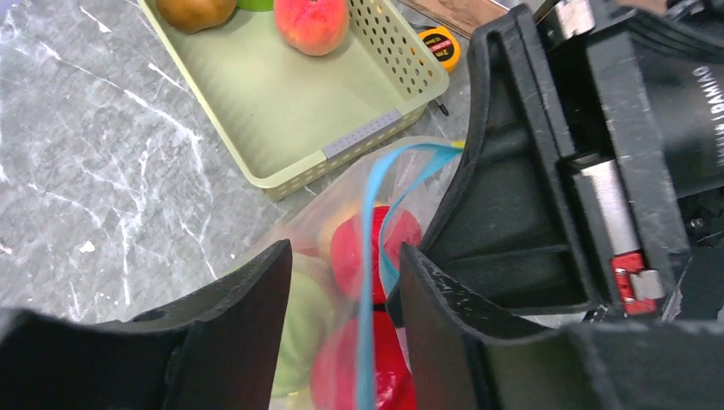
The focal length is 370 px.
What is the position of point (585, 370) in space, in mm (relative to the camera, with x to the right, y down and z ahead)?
(20, 15, 33)

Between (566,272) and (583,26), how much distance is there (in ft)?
0.265

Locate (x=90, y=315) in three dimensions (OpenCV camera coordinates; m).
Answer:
(-0.247, 0.099, 0.333)

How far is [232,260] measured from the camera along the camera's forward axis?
36.0 cm

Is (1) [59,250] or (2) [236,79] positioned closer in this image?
(1) [59,250]

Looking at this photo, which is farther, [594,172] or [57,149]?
[57,149]

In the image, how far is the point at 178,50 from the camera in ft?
1.353

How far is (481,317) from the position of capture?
0.076 m

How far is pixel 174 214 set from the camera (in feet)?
1.201

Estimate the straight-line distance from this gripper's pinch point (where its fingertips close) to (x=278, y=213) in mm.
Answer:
242

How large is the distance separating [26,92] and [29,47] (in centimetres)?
5.6

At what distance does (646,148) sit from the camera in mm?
98

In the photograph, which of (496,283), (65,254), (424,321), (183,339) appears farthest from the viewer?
(65,254)

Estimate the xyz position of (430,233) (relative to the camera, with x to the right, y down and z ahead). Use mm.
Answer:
(27, 10, 144)

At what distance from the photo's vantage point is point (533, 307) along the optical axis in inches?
5.31

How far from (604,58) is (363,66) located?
1.206 ft

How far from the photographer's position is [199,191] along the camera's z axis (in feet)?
1.231

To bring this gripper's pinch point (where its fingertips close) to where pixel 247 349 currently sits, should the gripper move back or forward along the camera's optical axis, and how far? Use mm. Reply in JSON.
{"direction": "back", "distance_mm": 59}

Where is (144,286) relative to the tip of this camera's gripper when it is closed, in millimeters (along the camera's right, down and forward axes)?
(-198, 57, 195)

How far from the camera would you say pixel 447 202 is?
136mm

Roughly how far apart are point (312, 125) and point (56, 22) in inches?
12.22

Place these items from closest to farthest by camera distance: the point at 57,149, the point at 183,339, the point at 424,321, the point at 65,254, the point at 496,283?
the point at 183,339
the point at 424,321
the point at 496,283
the point at 65,254
the point at 57,149

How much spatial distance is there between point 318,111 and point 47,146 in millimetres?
278

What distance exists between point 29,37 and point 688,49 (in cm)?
56.3

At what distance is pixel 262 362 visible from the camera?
105 mm

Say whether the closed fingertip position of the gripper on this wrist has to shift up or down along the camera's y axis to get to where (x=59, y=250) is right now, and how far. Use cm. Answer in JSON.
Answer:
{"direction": "down", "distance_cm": 2.4}

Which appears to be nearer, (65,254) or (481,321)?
(481,321)
